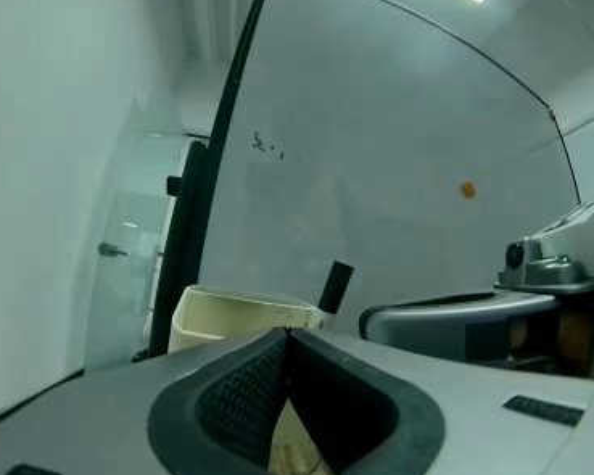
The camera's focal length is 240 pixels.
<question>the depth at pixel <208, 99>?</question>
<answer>2446 millimeters</answer>
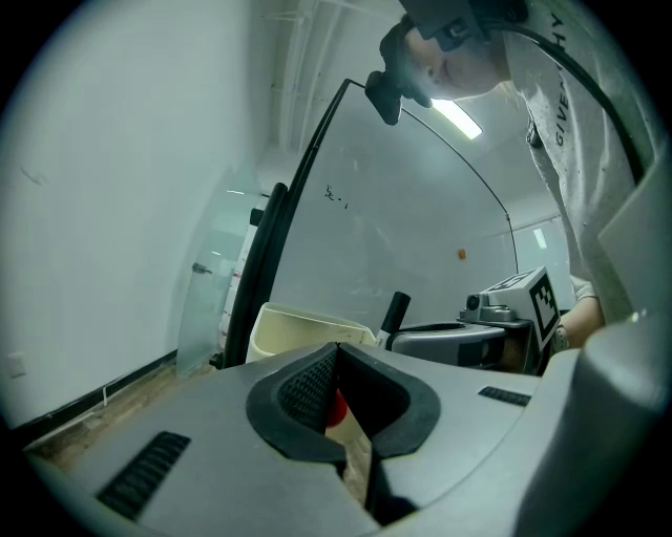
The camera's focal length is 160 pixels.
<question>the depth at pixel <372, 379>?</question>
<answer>71 millimeters</answer>
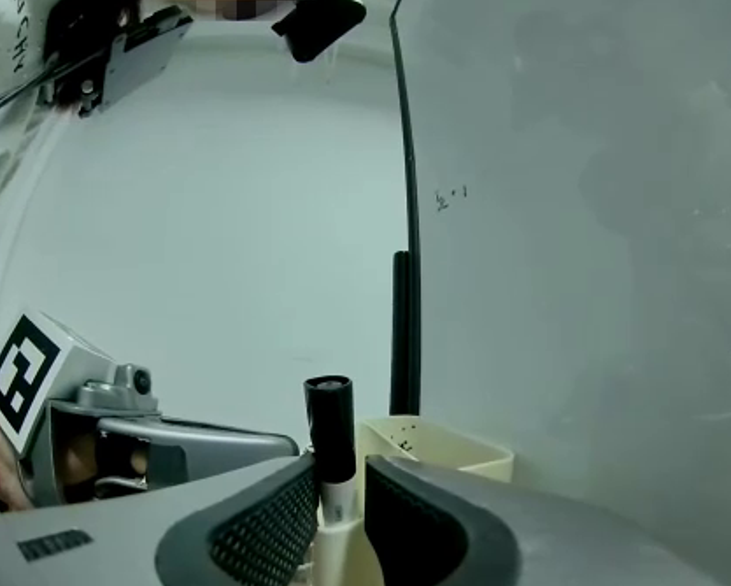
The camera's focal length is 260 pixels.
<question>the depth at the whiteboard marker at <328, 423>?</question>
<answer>93 millimeters</answer>
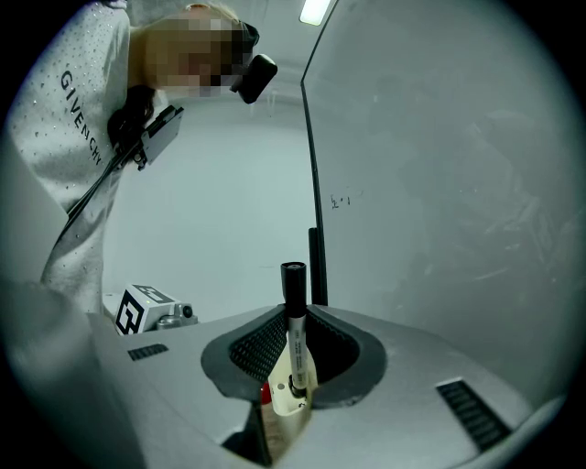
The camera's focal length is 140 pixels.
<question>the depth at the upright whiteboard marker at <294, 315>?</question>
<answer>99 millimeters</answer>
